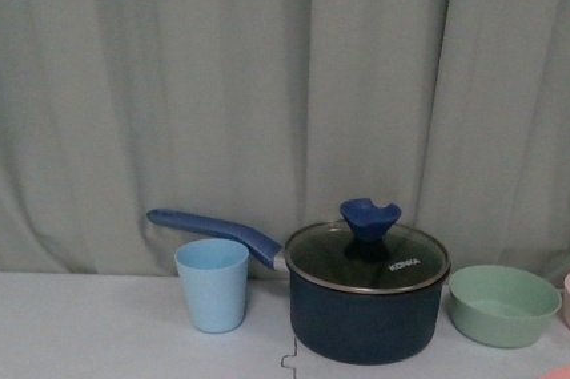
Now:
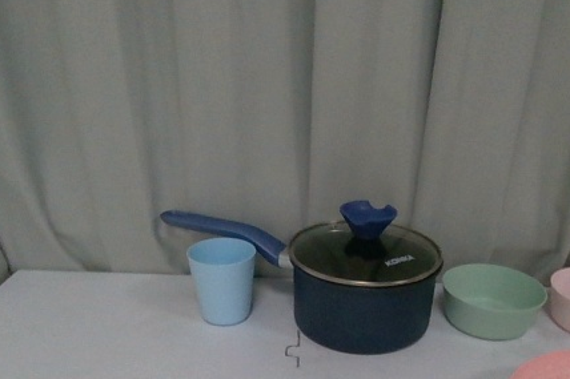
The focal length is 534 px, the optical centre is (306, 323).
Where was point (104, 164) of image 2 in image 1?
[85, 160]
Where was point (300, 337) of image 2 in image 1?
[297, 345]
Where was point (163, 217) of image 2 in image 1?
[149, 216]
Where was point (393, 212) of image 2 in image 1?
[397, 211]
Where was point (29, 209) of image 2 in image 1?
[7, 208]
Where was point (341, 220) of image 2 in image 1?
[340, 219]
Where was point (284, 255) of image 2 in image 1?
[279, 258]
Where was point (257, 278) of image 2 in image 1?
[251, 280]
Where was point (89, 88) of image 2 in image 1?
[67, 77]
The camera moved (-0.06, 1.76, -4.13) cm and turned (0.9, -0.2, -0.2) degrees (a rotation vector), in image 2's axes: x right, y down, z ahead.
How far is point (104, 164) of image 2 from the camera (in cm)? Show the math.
In image 1: (85, 160)
Lens distortion: small
With the camera's turn undone = (85, 160) rotated by (-0.9, 0.2, 0.2) degrees = (89, 169)
Parallax in x = 89 - 104 = -15 px
Pixels from centre = 89 - 306 = -217 px
Depth = (focal length × move right - pixels from centre × move ahead) / parallax = (534 × (-0.06) - (-217) × (-4.13)) / (-15) = (-32.04 - 896.21) / (-15) = -928.25 / (-15) = 61.9 cm
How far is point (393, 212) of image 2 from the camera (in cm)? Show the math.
In image 1: (397, 211)
Lens distortion: small
With the camera's turn undone = (397, 211) rotated by (-0.9, 0.2, 0.2) degrees = (399, 220)
Parallax in y = 220 - 212 = 8 px, too small to triangulate
Estimated depth ≈ 56.4 cm
